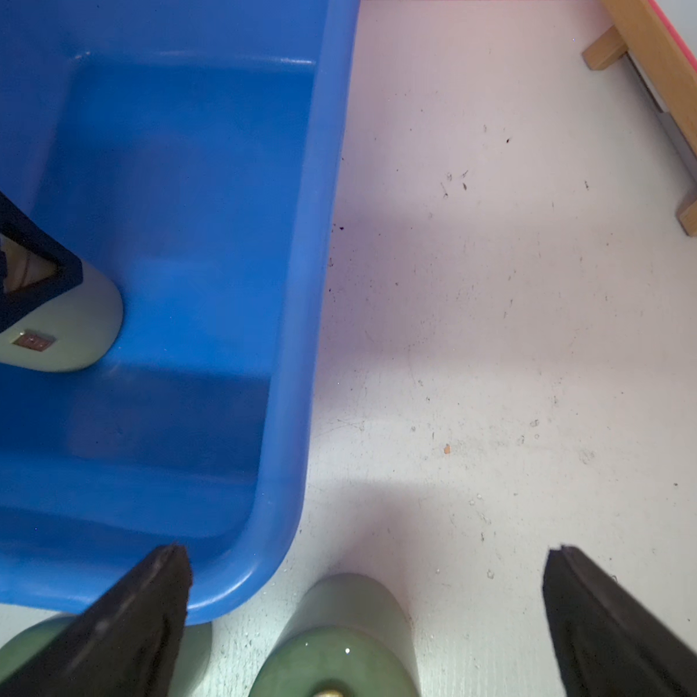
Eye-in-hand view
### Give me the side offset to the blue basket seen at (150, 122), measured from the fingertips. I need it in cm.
19.9cm to the left

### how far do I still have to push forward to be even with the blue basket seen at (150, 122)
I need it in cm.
approx. 32.2cm

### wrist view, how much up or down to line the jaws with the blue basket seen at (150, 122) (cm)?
10.0cm up

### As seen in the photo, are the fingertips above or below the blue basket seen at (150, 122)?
below

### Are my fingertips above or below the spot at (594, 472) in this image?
below

